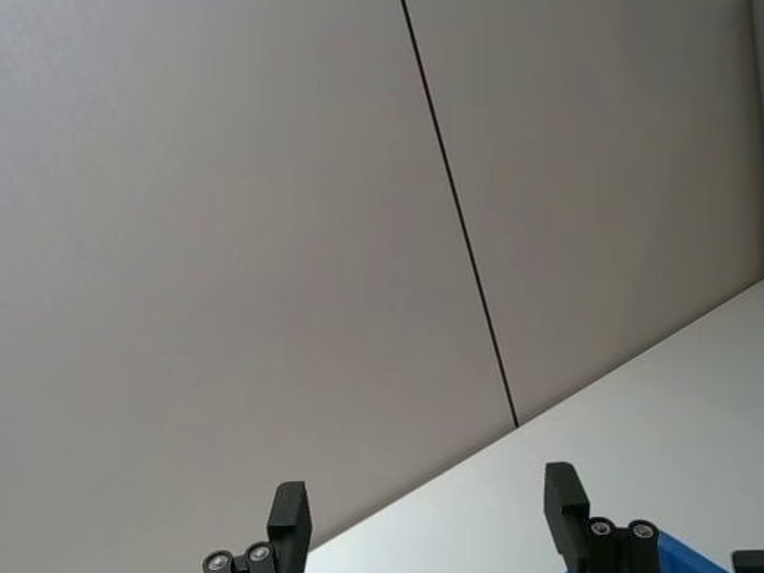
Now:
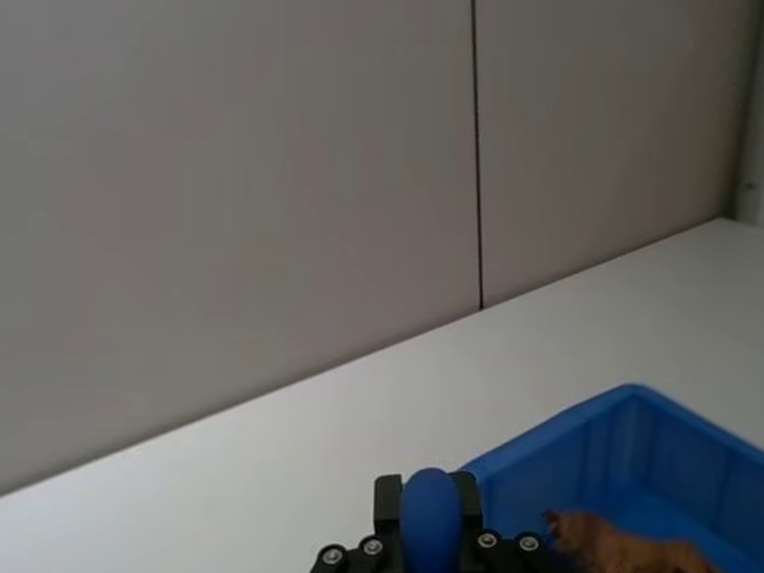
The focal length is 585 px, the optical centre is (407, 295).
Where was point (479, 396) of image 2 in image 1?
[513, 534]
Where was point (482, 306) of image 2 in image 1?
[516, 423]
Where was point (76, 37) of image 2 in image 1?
[80, 279]
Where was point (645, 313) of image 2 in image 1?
[687, 408]
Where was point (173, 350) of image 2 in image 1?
[208, 530]
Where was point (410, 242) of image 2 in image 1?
[426, 379]
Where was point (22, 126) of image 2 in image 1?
[44, 363]
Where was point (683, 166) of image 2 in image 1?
[708, 236]
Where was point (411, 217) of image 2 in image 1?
[422, 356]
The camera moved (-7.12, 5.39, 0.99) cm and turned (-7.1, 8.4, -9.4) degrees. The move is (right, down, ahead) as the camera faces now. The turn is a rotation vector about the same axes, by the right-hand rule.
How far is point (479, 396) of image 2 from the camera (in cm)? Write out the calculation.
Same point in image 1: (513, 534)
Lens distortion: small
Without the rotation = (513, 534) rotated by (7.1, -8.4, 9.4) degrees = (391, 458)
Shift in x = 391 - 479 = -88 px
Pixels from centre = 391 - 407 = -16 px
Depth = (focal length * move right - pixels from centre * move ahead) / shift = (585 * (-7.12) - (-16) * 0.99) / (-88) = (-4165.2 - (-15.84)) / (-88) = -4149.36 / (-88) = 47.2 cm
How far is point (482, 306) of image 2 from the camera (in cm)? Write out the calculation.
Same point in image 1: (516, 423)
Lens distortion: small
Without the rotation = (516, 423) rotated by (7.1, -8.4, 9.4) degrees = (412, 356)
Shift in x = 412 - 482 = -70 px
Pixels from centre = 412 - 407 = 5 px
Depth = (focal length * move right - pixels from centre * move ahead) / shift = (585 * (-7.12) - 5 * 0.99) / (-70) = (-4165.2 - 4.95) / (-70) = -4170.15 / (-70) = 59.6 cm
